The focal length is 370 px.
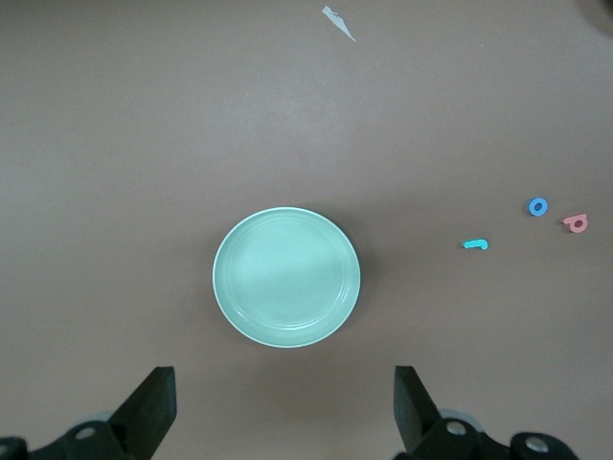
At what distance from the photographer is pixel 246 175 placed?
1.627ft

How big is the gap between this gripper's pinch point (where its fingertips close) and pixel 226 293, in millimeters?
364

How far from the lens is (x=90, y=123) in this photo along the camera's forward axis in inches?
18.87

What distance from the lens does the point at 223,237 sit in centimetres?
51.2

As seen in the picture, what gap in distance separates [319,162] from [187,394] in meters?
0.398

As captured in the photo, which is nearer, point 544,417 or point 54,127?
point 54,127

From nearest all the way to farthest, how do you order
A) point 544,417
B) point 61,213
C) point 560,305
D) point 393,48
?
point 393,48 → point 61,213 → point 560,305 → point 544,417

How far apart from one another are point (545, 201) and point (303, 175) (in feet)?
1.095

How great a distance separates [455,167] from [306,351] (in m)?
0.334

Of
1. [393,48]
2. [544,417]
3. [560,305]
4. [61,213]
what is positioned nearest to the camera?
[393,48]

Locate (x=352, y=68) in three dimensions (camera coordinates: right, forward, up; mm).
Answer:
(55, 470, 211)

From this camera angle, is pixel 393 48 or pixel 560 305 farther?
pixel 560 305

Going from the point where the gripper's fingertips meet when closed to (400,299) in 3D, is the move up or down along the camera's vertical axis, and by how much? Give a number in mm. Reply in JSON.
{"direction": "down", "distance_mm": 32}

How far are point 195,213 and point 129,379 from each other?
0.912 feet

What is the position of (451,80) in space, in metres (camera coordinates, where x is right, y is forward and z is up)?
(0.183, 0.475, 0.197)

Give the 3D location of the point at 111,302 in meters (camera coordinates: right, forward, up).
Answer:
(-0.284, 0.529, -0.098)

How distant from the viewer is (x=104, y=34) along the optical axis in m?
0.458

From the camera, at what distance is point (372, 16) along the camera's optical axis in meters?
0.458

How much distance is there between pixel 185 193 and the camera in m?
0.499

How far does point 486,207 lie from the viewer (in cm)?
50.8

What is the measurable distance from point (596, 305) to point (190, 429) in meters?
0.640

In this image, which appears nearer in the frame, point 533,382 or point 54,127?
point 54,127

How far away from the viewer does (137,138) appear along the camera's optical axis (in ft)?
1.588

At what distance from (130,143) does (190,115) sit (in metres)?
0.087

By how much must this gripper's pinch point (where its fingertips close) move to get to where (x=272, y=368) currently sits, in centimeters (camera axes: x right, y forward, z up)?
(-4.5, 38.9, -13.8)

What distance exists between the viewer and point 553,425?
22.81 inches

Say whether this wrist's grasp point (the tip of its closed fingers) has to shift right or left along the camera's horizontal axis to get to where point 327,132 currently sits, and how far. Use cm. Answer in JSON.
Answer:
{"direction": "right", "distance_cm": 3.3}
